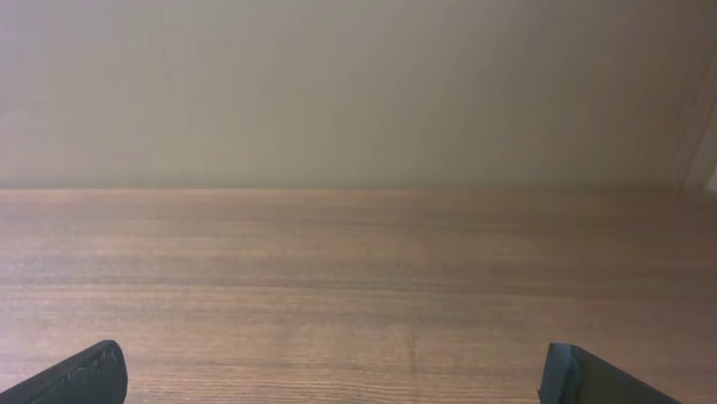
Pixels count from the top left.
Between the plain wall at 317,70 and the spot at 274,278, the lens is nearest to the spot at 274,278.
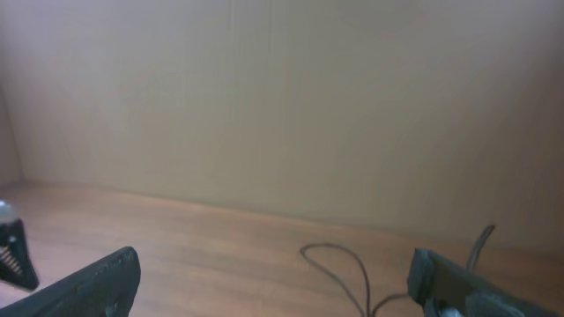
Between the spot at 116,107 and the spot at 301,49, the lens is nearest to the spot at 301,49.
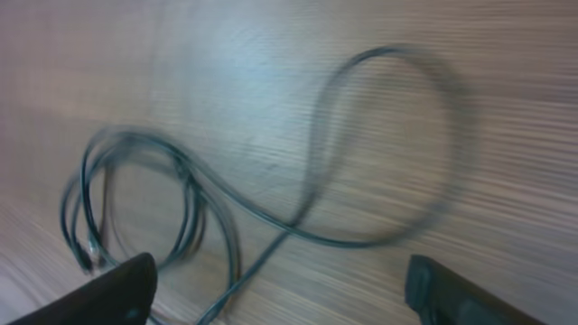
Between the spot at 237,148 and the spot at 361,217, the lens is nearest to the spot at 361,217.
